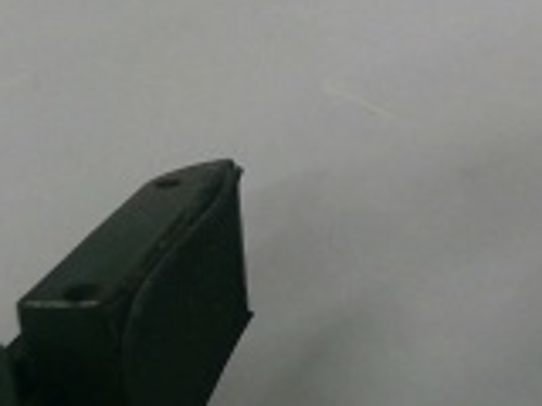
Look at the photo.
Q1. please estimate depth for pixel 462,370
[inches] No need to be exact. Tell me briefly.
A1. By my estimate, pixel 462,370 is 4in from the camera.

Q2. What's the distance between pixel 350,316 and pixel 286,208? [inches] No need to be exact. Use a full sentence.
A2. In the real scene, pixel 350,316 and pixel 286,208 are separated by 1in, point to point.

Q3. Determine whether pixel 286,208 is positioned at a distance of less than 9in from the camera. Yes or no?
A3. yes

